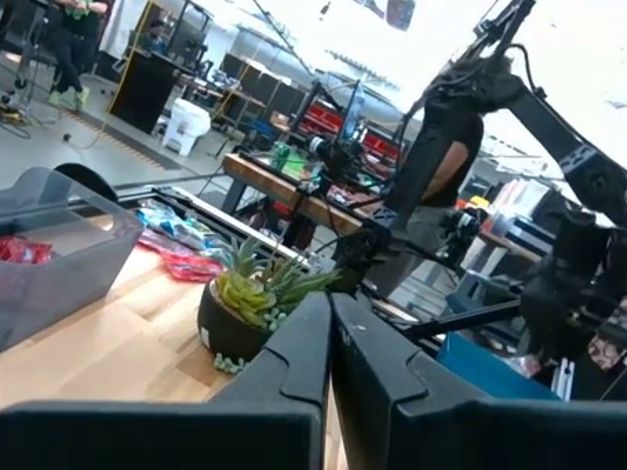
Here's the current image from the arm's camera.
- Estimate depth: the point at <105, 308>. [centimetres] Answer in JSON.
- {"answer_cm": 44}
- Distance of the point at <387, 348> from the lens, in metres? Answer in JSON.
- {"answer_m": 0.08}
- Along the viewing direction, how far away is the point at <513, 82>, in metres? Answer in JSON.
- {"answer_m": 0.65}
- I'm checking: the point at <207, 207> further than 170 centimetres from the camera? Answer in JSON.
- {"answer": false}
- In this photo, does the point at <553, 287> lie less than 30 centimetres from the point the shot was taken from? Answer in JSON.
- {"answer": false}
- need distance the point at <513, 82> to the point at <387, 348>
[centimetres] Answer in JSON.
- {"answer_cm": 67}
